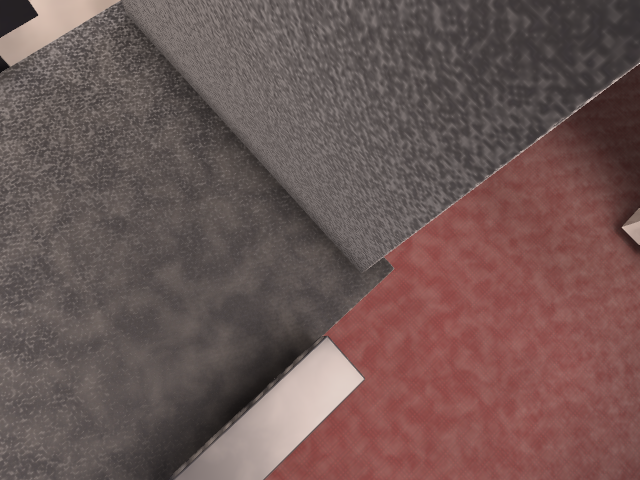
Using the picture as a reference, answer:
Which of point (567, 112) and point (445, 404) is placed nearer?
point (567, 112)

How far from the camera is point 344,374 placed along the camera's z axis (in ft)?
1.508

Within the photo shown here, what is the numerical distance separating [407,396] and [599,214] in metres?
0.776

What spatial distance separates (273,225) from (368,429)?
71.6cm

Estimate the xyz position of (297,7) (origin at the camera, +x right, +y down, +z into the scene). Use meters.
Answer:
(-0.015, -0.151, 0.291)

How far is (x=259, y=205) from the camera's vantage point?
604 mm

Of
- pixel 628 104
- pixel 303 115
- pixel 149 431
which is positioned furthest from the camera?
pixel 628 104

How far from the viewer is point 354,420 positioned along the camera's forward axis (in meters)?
1.098

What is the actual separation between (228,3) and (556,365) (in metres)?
1.201

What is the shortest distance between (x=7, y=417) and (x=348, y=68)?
0.536m

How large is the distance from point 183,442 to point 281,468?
0.610 meters

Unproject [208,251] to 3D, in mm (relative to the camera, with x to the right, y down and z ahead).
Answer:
(-144, 15, 582)

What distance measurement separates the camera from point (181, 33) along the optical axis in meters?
0.511

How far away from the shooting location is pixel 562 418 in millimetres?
1158

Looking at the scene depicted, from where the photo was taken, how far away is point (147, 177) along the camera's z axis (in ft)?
1.952

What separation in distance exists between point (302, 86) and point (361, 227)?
6.68 inches

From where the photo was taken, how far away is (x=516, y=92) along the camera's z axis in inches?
7.90

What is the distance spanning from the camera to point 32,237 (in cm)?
56.1

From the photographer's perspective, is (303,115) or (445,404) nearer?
(303,115)

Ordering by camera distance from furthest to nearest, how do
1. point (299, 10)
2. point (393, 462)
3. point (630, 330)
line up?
point (630, 330) > point (393, 462) > point (299, 10)

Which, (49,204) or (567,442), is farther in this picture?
(567,442)

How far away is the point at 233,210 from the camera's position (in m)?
0.598

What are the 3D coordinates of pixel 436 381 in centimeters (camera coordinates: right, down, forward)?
(29.6, 36.0, 114.3)
